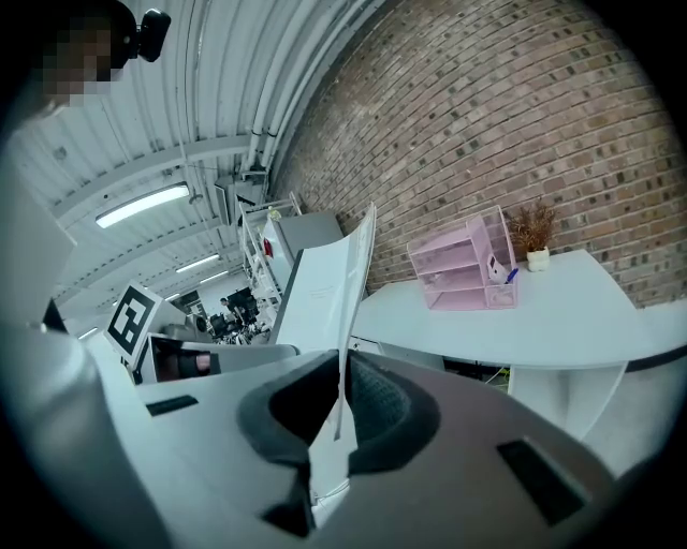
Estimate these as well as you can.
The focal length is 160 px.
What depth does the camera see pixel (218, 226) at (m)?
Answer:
2.7 m
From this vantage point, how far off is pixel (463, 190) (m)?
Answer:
0.6 m
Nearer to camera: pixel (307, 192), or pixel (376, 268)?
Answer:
Pixel (376, 268)
